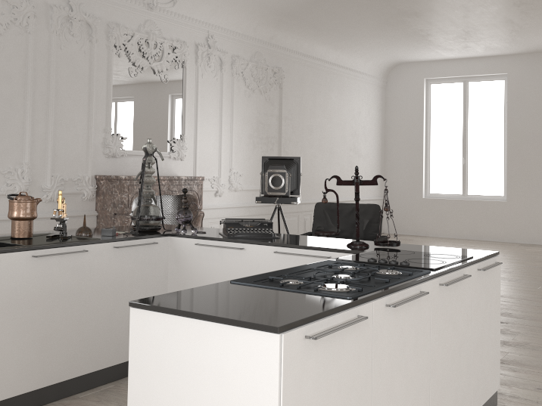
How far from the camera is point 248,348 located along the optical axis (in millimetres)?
1976

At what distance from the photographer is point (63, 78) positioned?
7362mm

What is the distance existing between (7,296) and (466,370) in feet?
7.80

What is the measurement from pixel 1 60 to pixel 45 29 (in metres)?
0.68

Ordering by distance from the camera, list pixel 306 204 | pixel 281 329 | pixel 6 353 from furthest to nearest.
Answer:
1. pixel 306 204
2. pixel 6 353
3. pixel 281 329

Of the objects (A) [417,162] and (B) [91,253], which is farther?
(A) [417,162]

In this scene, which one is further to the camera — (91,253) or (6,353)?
(91,253)

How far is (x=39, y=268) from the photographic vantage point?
3.68 metres

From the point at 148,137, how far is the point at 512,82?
8.42 metres

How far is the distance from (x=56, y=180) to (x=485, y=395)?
519cm

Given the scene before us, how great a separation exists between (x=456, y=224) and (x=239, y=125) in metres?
6.24

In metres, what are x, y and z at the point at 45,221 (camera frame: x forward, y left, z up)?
(7.26, 2.46, -0.20)

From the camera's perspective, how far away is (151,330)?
218 cm

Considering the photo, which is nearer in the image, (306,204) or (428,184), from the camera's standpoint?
(306,204)

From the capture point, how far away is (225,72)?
9.95 meters

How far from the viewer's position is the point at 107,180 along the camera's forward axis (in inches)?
305

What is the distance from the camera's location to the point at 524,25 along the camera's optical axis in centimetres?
1096

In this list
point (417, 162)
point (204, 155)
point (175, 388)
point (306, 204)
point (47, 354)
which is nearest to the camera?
point (175, 388)

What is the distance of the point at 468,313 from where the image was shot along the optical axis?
3.45 meters

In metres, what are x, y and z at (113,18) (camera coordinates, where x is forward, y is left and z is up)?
(7.96, 1.92, 2.25)

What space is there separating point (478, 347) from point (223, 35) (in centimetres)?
724

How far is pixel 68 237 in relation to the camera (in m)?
4.09

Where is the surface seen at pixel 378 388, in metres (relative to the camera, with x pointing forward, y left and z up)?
(2.51, -0.39, -0.67)
